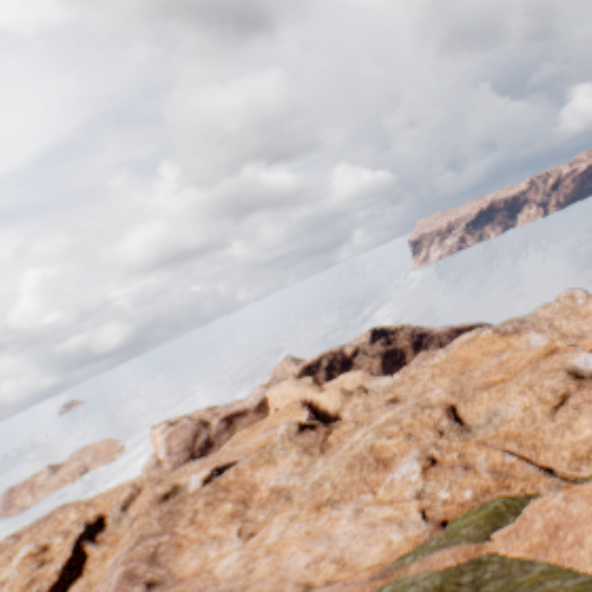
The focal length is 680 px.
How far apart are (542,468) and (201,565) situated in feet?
75.0

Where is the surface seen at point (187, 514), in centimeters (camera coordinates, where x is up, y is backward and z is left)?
(-1577, -5926, 719)

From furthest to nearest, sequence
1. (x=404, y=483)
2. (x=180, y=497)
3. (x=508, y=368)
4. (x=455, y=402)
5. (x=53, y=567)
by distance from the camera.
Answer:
(x=53, y=567) → (x=180, y=497) → (x=508, y=368) → (x=455, y=402) → (x=404, y=483)

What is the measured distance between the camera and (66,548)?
70.8 meters

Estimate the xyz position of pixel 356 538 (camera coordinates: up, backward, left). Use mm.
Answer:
(-12397, -39613, -3774)

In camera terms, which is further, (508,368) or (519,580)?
(508,368)

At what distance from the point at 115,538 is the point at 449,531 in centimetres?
4395

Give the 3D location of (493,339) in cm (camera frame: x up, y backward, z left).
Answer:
(-397, -6189, -1840)

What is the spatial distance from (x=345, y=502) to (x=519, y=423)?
11727 millimetres

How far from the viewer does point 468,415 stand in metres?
48.1

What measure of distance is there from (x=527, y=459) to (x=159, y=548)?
2694 cm

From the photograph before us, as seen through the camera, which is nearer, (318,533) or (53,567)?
(318,533)

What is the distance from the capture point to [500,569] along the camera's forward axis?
26908 mm

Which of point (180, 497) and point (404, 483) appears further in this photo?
point (180, 497)

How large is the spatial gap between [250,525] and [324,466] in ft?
23.0

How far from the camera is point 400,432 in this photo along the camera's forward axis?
48001 millimetres

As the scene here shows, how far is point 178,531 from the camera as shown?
185 ft

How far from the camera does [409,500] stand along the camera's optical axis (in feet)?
134

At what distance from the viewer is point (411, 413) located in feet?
166

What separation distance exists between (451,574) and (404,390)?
36.3 metres

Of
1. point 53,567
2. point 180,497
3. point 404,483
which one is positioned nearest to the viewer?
point 404,483

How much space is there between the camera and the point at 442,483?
133 feet

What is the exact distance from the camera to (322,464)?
58.1 metres
